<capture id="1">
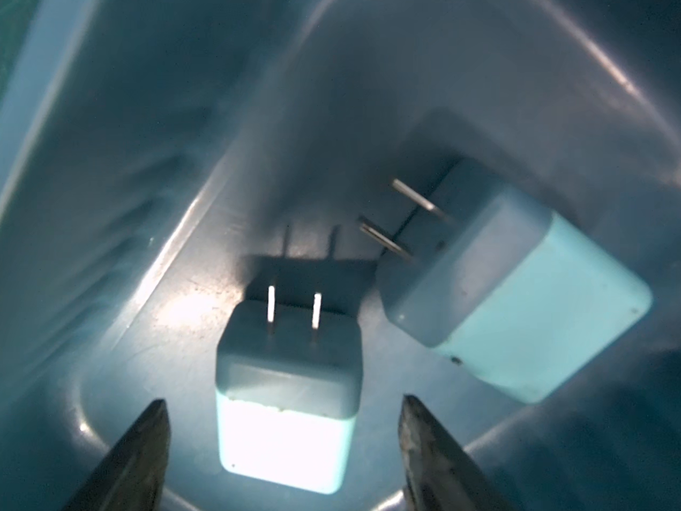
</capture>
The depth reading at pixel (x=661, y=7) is 9 cm.
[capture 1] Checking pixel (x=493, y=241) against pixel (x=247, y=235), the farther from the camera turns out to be pixel (x=247, y=235).
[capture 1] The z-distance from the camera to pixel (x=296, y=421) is 10 cm.
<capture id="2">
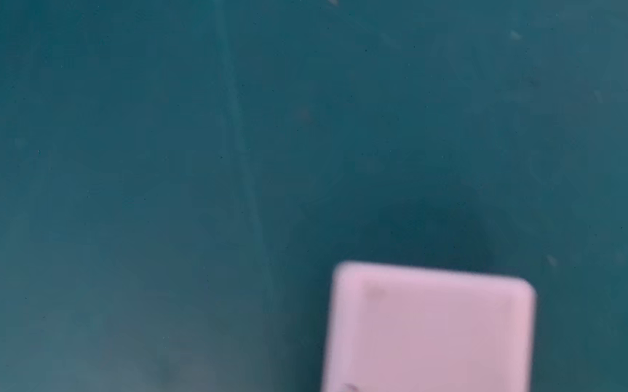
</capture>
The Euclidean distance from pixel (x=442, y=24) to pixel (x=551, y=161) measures 4 cm.
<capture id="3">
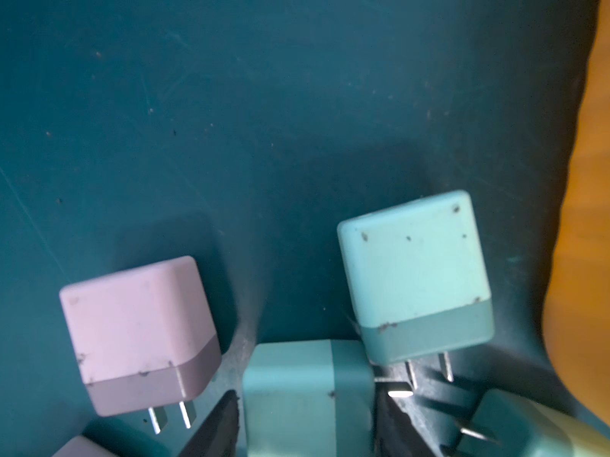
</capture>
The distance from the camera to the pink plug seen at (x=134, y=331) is 9 cm.
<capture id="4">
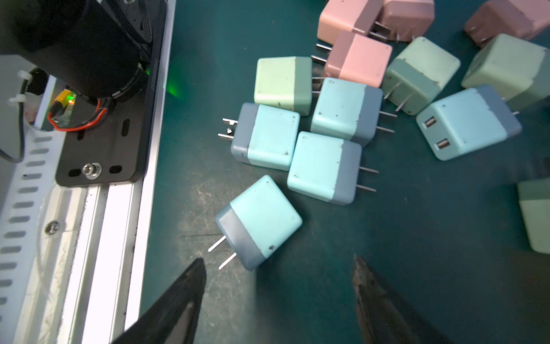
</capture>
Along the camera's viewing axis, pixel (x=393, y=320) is 7 cm out.
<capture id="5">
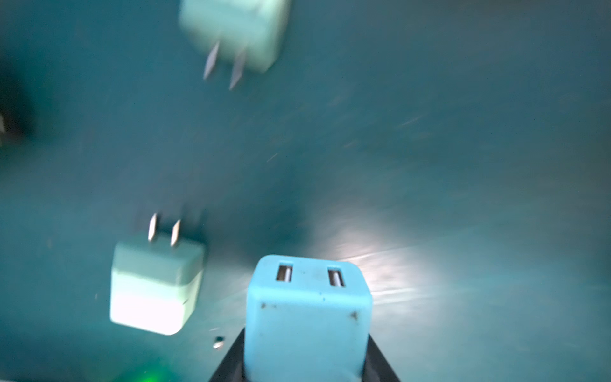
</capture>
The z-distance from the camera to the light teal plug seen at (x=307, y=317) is 7 cm.
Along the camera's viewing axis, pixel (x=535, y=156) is 13 cm out.
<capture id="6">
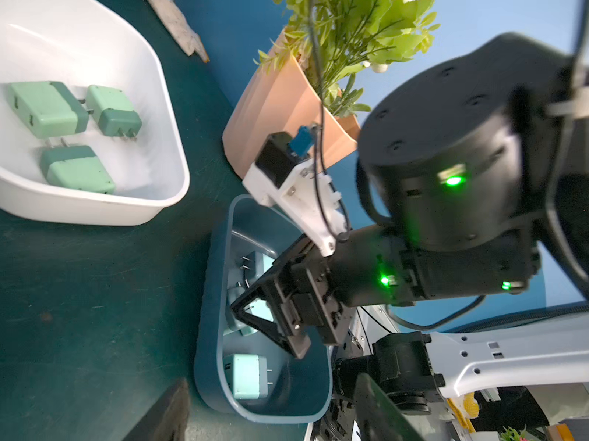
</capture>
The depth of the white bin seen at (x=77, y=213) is 18 cm.
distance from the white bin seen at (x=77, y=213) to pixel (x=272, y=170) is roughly 16 cm
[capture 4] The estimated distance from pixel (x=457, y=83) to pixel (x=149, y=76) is 29 cm.
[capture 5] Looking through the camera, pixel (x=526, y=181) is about 14 cm away.
